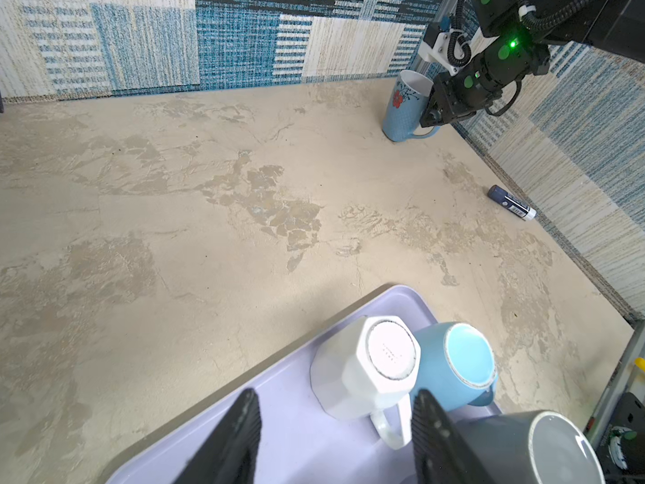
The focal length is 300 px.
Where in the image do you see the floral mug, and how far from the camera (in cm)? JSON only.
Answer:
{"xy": [406, 105], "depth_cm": 52.8}

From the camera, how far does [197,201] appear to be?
407 millimetres

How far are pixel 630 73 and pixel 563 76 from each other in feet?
0.327

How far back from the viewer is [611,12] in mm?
280

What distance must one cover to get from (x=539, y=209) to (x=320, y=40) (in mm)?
588

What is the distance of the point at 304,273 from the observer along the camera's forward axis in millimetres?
399

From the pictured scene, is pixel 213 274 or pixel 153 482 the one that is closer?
pixel 153 482

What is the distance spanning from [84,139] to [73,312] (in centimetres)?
22.4

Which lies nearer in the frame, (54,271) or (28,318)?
(28,318)

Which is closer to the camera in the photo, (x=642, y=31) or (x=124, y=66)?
(x=642, y=31)

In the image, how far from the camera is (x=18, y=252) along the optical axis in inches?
12.69

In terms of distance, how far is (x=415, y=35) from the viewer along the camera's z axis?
28.15 inches

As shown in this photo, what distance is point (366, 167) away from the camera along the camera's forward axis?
1.772ft

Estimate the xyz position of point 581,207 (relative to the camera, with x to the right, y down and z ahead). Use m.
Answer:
(0.534, -0.067, 0.589)

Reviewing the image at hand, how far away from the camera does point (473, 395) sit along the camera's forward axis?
27.6 cm

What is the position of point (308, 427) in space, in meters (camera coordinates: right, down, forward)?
(-0.013, 0.175, 0.312)

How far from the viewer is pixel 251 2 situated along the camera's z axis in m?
0.481

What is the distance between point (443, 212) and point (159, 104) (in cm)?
49.7
